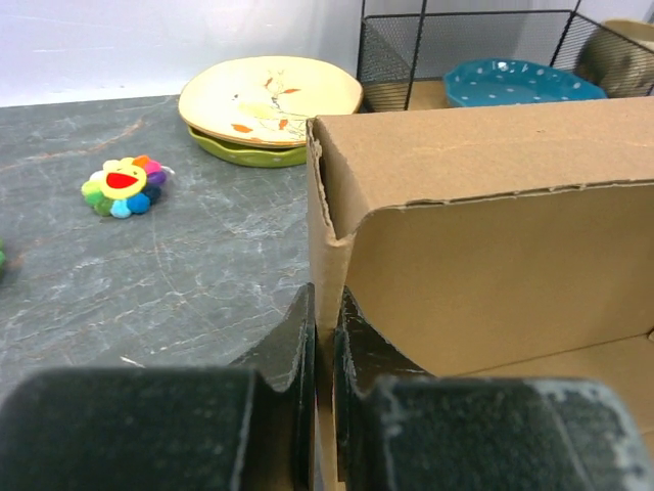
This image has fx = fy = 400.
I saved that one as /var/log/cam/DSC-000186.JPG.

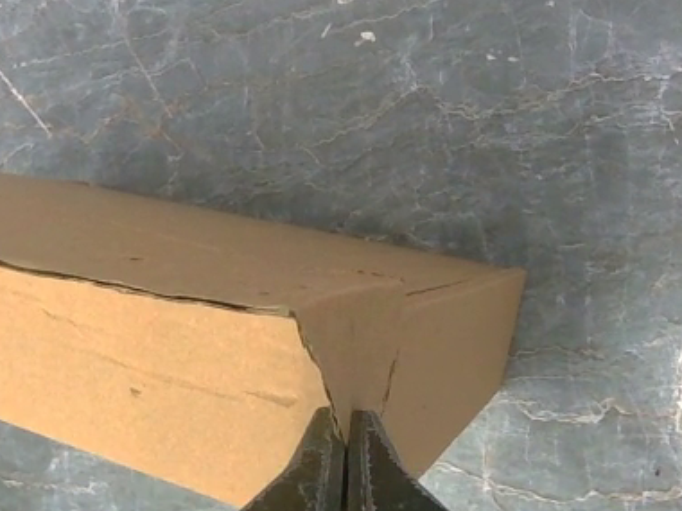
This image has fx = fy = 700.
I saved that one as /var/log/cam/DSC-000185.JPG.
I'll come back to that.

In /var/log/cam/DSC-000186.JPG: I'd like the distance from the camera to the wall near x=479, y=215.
151 millimeters.
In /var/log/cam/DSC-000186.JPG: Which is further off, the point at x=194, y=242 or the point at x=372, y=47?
The point at x=372, y=47.
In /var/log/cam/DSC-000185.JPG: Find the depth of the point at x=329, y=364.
160 millimeters.
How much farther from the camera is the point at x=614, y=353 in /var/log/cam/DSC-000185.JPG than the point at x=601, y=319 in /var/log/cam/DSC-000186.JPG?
109 millimeters.
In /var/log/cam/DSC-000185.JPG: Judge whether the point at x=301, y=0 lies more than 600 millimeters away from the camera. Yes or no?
No.
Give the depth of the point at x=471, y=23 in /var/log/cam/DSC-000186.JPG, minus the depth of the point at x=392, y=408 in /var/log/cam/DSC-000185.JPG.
323 millimeters.
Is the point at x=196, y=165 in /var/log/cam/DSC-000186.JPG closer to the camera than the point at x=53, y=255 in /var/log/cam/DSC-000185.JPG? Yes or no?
No.
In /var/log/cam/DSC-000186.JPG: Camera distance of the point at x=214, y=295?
297 millimeters.
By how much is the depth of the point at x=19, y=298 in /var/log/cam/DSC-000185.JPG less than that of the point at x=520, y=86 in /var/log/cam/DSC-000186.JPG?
319 millimeters.
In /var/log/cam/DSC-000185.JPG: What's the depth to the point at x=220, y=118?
396 millimeters.
